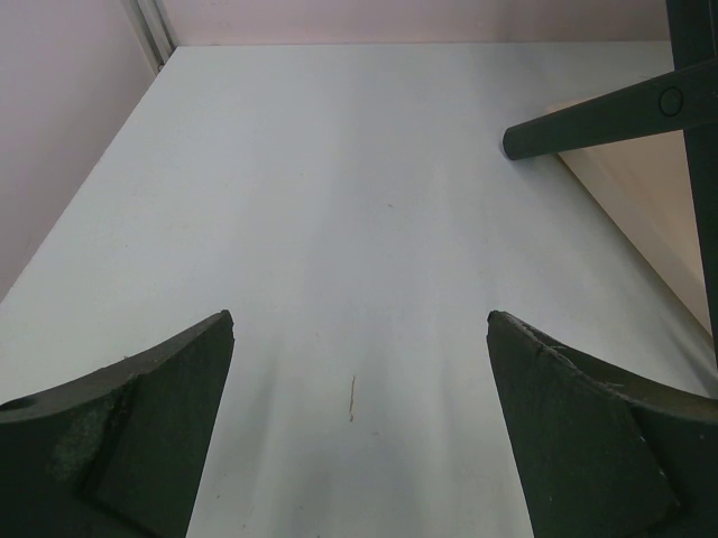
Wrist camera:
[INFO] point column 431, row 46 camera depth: 47.9cm
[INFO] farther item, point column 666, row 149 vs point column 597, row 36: point column 597, row 36
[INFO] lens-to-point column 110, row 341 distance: 25.4cm
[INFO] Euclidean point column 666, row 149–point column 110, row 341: 41.3cm
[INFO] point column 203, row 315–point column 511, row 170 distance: 24.7cm
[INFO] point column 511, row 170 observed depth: 33.8cm
